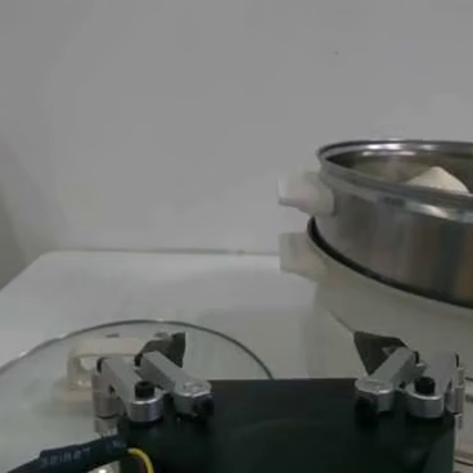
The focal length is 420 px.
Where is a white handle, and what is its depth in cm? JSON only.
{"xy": [303, 194], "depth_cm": 35.1}
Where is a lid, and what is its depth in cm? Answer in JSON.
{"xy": [21, 415], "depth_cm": 36.8}
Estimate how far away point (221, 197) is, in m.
0.696
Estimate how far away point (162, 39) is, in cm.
61.3
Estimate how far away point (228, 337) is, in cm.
48.5
